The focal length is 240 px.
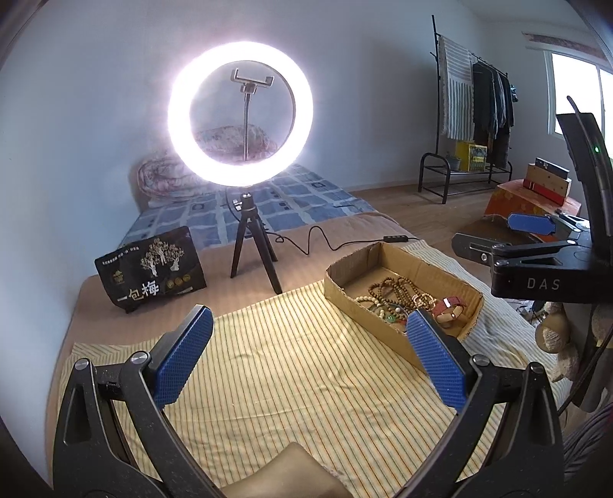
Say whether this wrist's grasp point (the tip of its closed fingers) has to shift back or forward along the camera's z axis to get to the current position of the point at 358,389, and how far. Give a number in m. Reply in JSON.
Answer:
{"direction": "forward", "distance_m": 0.145}

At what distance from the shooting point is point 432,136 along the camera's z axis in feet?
6.471

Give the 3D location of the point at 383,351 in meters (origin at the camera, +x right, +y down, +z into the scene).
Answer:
(0.118, 0.170, 0.327)

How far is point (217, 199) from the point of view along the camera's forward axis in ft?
3.443

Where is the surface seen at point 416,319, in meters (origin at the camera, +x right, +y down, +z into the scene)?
(0.050, 0.036, 0.097)

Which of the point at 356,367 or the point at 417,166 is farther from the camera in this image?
the point at 417,166

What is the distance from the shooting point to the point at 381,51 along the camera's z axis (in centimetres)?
141.1

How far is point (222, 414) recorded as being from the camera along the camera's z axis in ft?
0.795

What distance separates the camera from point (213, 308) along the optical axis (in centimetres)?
42.9

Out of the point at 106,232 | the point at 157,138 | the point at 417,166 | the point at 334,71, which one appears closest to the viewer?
the point at 106,232

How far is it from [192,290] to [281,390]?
0.304 meters

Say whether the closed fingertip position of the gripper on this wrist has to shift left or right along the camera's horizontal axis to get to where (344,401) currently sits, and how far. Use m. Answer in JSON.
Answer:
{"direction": "right", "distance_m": 0.050}

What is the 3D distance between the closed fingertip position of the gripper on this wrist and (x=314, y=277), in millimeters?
380

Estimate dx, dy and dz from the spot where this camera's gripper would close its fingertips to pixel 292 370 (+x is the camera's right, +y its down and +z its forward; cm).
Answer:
(-2.2, 15.3, 18.0)

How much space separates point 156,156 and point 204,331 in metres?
1.174

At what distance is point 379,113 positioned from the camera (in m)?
1.707

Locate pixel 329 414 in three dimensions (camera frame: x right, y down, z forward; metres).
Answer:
(0.029, 0.223, 0.246)

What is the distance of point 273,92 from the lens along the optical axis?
1392 millimetres

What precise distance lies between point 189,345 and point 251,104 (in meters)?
1.671

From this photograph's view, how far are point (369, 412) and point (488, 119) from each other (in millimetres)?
2416

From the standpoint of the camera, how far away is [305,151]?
1.690m

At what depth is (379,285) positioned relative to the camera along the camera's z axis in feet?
1.465

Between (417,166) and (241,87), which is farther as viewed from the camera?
(417,166)

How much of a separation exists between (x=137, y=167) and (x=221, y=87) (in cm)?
75.3

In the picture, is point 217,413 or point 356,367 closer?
point 217,413

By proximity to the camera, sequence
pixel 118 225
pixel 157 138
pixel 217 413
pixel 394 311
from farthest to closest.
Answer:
pixel 157 138 → pixel 118 225 → pixel 394 311 → pixel 217 413

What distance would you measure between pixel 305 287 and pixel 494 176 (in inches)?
131.11
